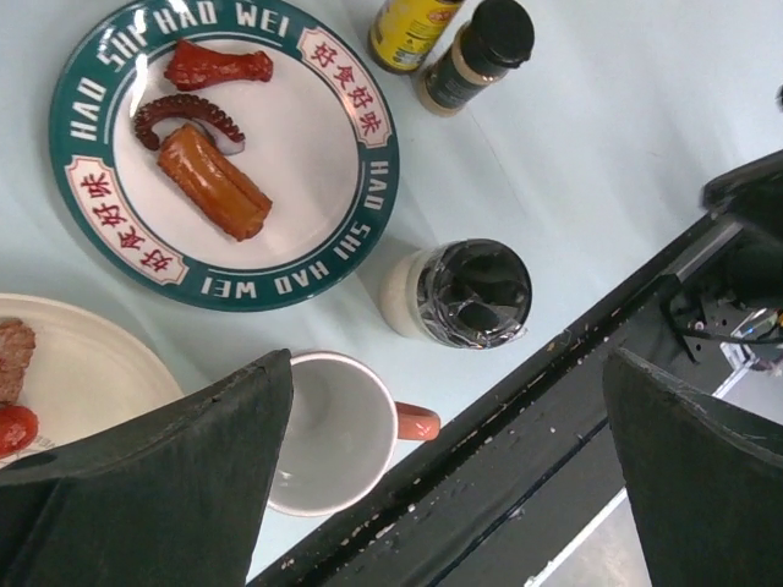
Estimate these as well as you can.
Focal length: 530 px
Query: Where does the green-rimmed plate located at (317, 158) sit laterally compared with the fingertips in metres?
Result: I'd say 0.090 m to the left.
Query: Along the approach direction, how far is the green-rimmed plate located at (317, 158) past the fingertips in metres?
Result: Roughly 0.219 m ahead of the tips.
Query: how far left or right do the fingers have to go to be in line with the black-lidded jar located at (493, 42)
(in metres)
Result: It's 0.025 m to the right.
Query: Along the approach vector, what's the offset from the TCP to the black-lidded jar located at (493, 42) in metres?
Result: Still 0.222 m.
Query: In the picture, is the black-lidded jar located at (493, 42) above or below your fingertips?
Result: In the picture, the black-lidded jar located at (493, 42) is above the fingertips.
